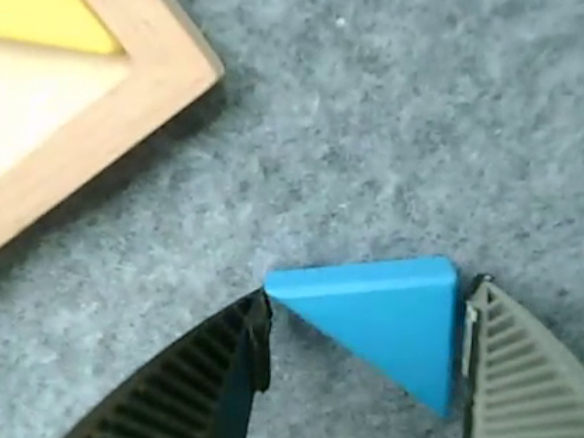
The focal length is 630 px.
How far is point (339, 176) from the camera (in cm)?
11.4
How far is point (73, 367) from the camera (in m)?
0.13
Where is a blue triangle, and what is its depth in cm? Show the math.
Location: (386, 312)
Opposite edges: (352, 350), (415, 259)
Span in pixels = √((415 - 352)² + (350 - 259)²) = 111 px
Physical span ≈ 2.1 cm
Distance = focal length × physical span / span in pixels = 630 × 2.1 / 111 = 11.9 cm
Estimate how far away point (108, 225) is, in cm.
11.9
